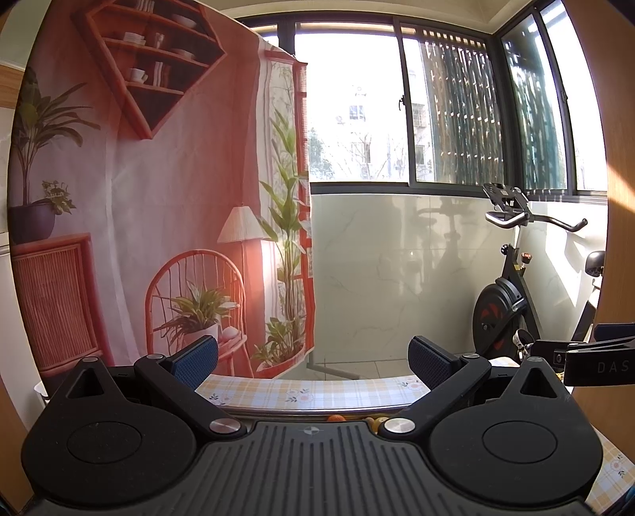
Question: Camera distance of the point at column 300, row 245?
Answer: Approximately 135 centimeters.

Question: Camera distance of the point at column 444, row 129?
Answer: Approximately 163 centimeters.

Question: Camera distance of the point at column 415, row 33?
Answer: Approximately 149 centimeters.

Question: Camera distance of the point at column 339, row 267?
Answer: Approximately 160 centimeters.

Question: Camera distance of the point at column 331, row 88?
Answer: Approximately 155 centimeters.

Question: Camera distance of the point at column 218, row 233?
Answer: Approximately 92 centimeters.

